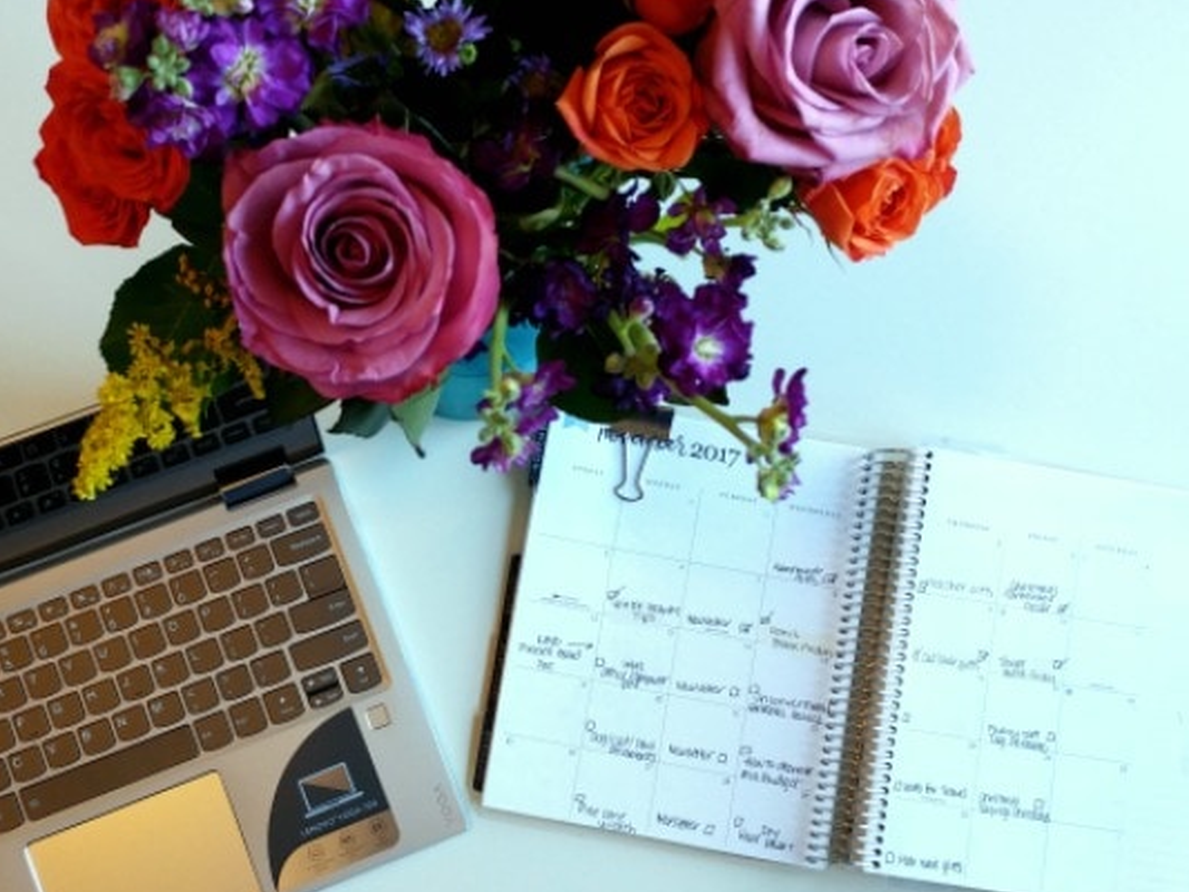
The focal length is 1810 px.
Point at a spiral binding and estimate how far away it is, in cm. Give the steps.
Position in the image: (868, 656)
Opposite edges: (837, 861), (900, 451)
Apparent size = √((900 - 837)² + (861 - 451)²) = 415 px
True size ≈ 21.1 cm
Depth = focal length · true size / apparent size = 1810 · 21.1 / 415 = 92.0 cm
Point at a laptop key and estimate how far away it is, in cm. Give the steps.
Position in the image: (110, 772)
Opposite edges: (23, 806), (197, 739)
Apparent size = √((197 - 23)² + (806 - 739)²) = 186 px
True size ≈ 9.5 cm
Depth = focal length · true size / apparent size = 1810 · 9.5 / 186 = 92.4 cm
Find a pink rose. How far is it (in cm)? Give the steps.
Position in the image: (358, 259)
Opposite edges: (230, 154), (467, 351)
Apparent size = √((467 - 230)² + (351 - 154)²) = 308 px
True size ≈ 10.4 cm
Depth = focal length · true size / apparent size = 1810 · 10.4 / 308 = 61.1 cm
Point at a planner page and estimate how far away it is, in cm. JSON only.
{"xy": [1062, 690], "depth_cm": 92.0}
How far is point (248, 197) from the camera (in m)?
0.61
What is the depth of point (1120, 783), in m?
0.92
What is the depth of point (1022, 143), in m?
0.98
